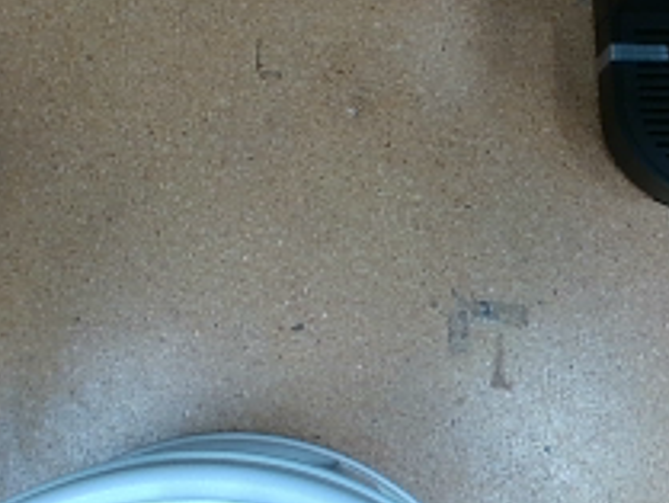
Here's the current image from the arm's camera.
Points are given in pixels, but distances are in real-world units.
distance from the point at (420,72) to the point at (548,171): 9.3 centimetres
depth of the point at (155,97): 55.4 centimetres
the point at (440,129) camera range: 55.4 centimetres
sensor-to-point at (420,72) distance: 55.9 centimetres
